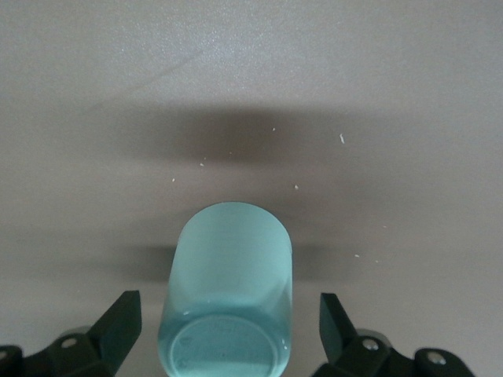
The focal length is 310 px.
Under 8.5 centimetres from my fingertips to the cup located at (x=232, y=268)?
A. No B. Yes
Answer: B
